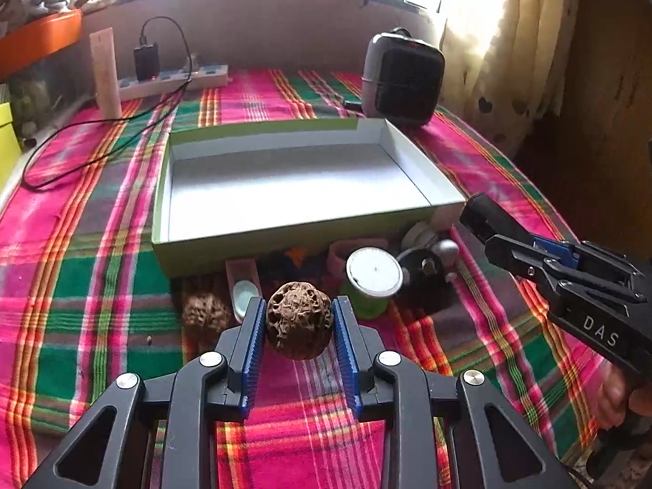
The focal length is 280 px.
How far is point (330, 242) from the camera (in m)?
0.190
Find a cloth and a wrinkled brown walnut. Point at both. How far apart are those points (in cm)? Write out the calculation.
Cloth: at (68, 305), depth ≈ 14.7 cm
Wrinkled brown walnut: at (299, 321), depth ≈ 10.1 cm
Difference across the image ≈ 16.6 cm
Depth difference = 14.7 − 10.1 = 4.6 cm
Straight-line distance = √(difference across the image² + depth difference²) = √(16.6² + 4.6²) = 17.2 cm
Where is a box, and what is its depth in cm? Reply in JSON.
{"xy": [243, 189], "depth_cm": 24.0}
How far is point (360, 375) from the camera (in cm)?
7.3
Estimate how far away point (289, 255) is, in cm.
17.7
